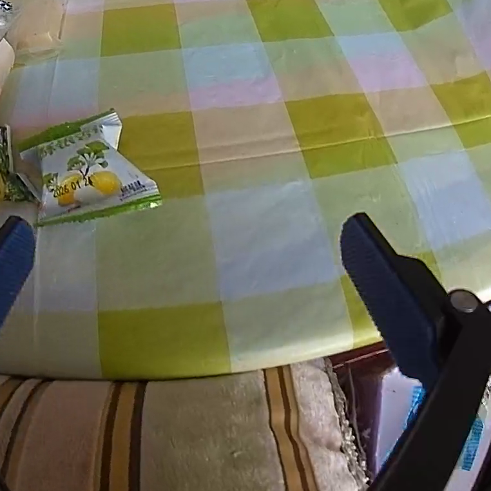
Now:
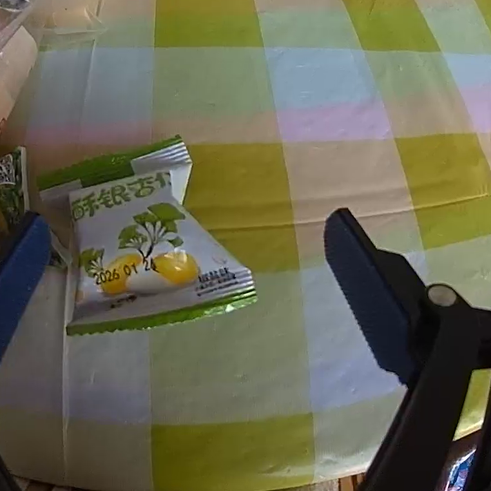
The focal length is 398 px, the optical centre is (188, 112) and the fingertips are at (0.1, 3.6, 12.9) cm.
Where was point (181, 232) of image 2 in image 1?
[107, 157]
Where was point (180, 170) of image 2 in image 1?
[112, 127]
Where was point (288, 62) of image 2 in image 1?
[200, 57]
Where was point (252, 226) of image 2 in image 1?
[169, 167]
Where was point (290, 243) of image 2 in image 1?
[197, 176]
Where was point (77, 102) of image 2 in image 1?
[46, 96]
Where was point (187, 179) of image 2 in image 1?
[119, 135]
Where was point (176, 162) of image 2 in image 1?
[110, 123]
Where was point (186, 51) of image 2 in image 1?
[123, 56]
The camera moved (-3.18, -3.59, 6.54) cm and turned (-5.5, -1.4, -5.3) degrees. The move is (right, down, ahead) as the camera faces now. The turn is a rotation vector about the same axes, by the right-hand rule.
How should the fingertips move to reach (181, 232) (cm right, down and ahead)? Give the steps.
In image 1: (107, 157)
Lens distortion: small
With the camera's turn undone = (107, 157) rotated by (5.5, 1.4, 5.3) degrees = (115, 111)
Disparity in y = 111 - 232 = -121 px
Pixels from centre = 111 - 112 = -1 px
Depth = (focal length · move down - pixels from centre · move ahead) / disparity = (398 · (-3.59) - (-1) · 6.54) / (-121) = (-1428.82 - (-6.54)) / (-121) = -1422.28 / (-121) = 11.8 cm
Right of the camera = (x - centre x) · depth / focal length = (181 - 188) · 11.8 / 398 = -0.2 cm
Down from the camera = (y - centre y) · depth / focal length = (232 - 112) · 11.8 / 398 = 3.6 cm
Offset = (right, down, depth) - fingertips = (-0.2, 3.6, 11.8) - (0.1, 3.6, 12.9) = (-0.3, 0.0, -1.1) cm
Would closing now pinch that exact spot? yes
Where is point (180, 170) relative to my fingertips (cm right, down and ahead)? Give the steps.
In image 1: (112, 127)
Lens distortion: small
With the camera's turn undone = (112, 127) rotated by (5.5, 1.4, 5.3) degrees = (123, 82)
Disparity in y = 82 - 170 = -88 px
Pixels from centre = 82 - 112 = -30 px
Depth = (focal length · move down - pixels from centre · move ahead) / disparity = (398 · (-3.59) - (-30) · 6.54) / (-88) = (-1428.82 - (-196.2)) / (-88) = -1232.62 / (-88) = 14.0 cm
Right of the camera = (x - centre x) · depth / focal length = (180 - 188) · 14.0 / 398 = -0.3 cm
Down from the camera = (y - centre y) · depth / focal length = (170 - 112) · 14.0 / 398 = 2.0 cm
Offset = (right, down, depth) - fingertips = (-0.3, 2.0, 14.0) - (0.1, 3.6, 12.9) = (-0.4, -1.6, 1.1) cm
Would closing now pinch that exact spot? maybe
